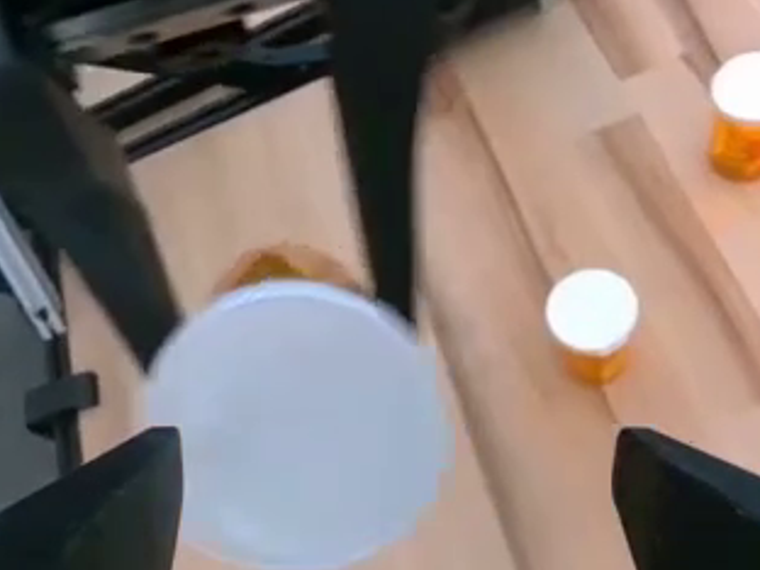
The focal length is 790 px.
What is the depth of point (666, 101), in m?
0.51
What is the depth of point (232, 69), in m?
0.59
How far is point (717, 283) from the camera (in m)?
0.45
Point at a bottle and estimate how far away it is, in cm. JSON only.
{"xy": [758, 81], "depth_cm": 41.8}
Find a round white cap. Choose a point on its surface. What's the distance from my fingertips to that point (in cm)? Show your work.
Where the fingertips would meet: pixel (410, 456), depth ≈ 10.9 cm
Round white cap: pixel (293, 373), depth ≈ 11.7 cm
Forward = object depth - fingertip depth = 11.7 - 10.9 = 0.8 cm
Right of the fingertips ≈ -1.6 cm
Down from the fingertips ≈ -1.1 cm
Distance = √(forward² + right² + down²) = √(0.8² + (-1.6)² + (-1.1)²) = 2.1 cm
